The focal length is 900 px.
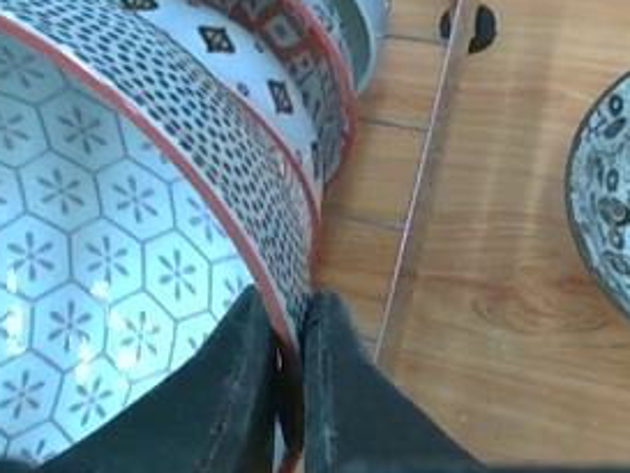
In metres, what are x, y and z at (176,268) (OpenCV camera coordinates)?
(-0.027, 0.006, 0.174)

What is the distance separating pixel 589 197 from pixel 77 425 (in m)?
0.181

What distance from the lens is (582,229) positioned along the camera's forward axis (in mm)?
271

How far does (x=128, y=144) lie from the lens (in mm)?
169

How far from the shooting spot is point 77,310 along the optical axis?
17.8 cm

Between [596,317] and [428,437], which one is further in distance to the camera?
[596,317]

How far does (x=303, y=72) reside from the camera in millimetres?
252

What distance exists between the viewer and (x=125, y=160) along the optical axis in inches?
6.74

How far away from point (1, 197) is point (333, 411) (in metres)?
0.105

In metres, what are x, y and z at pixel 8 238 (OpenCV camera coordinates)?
(-0.060, 0.000, 0.176)

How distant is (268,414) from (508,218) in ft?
0.791

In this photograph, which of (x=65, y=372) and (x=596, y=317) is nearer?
(x=65, y=372)

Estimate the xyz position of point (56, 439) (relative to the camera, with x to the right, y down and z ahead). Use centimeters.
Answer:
(-4.9, 3.8, 17.3)

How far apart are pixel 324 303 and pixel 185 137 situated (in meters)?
0.036

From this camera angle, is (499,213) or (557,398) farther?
(499,213)

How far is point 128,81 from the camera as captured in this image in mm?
114

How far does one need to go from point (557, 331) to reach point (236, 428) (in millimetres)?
242

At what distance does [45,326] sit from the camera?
17.8cm

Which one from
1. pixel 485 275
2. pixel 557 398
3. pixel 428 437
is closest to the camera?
pixel 428 437

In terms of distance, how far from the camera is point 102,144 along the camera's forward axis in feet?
0.558

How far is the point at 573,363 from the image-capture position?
12.08 inches

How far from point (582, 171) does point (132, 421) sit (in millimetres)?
220

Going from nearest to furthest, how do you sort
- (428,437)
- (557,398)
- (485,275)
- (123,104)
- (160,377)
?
1. (428,437)
2. (123,104)
3. (160,377)
4. (557,398)
5. (485,275)
